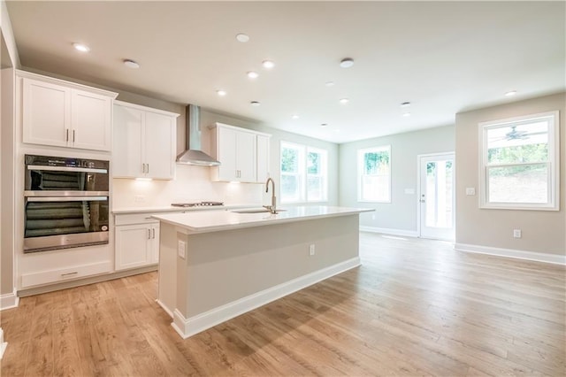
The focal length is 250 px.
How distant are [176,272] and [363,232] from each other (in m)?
5.96

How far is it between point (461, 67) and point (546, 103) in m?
2.40

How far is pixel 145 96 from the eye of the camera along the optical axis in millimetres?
4129

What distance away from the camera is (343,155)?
8.07m

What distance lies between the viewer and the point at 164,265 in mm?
2504

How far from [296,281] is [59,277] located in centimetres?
277

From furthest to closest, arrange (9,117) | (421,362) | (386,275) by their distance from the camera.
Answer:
(386,275) → (9,117) → (421,362)

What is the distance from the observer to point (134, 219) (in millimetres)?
3480

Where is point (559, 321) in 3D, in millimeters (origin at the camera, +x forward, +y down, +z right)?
(2258, 1199, 2490)

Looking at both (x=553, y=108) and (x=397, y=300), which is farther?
(x=553, y=108)

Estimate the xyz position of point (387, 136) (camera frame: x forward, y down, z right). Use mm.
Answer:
(7059, -1457, 2952)

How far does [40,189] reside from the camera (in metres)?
2.78

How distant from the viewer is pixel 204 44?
104 inches

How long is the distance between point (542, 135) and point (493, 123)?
72cm

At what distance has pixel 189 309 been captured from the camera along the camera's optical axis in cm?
206

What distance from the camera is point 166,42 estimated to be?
2.61 m

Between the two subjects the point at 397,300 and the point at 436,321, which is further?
the point at 397,300

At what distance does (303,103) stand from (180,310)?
3670 millimetres

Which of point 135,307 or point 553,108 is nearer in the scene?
point 135,307

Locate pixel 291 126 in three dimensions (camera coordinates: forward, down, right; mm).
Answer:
(6117, -1500, 205)

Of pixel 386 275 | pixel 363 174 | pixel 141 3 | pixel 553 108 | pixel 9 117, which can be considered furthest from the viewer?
pixel 363 174

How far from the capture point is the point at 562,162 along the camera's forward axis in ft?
13.3

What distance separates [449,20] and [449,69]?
1.11 meters
